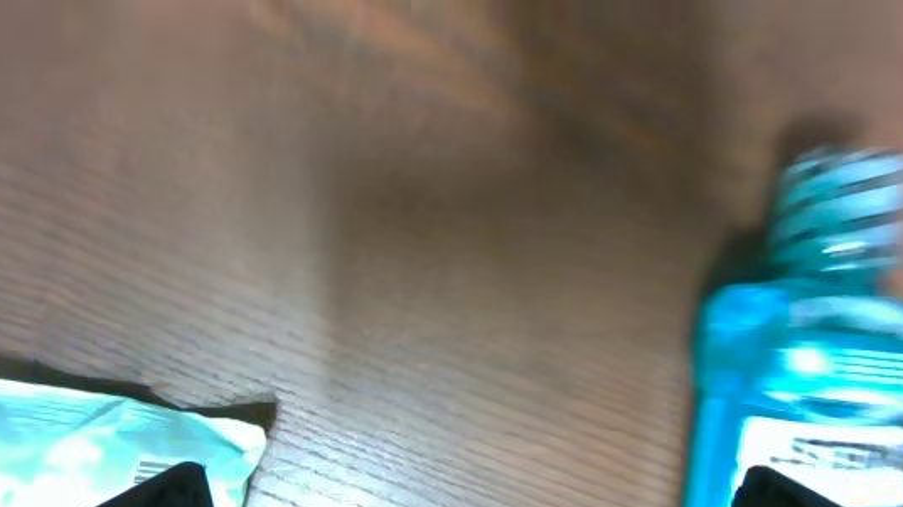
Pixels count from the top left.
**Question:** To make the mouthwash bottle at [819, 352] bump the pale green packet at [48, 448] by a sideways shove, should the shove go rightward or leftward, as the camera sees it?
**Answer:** leftward

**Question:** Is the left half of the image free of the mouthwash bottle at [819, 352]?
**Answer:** yes

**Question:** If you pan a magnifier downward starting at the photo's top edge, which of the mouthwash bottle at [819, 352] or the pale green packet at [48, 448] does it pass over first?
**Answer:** the mouthwash bottle

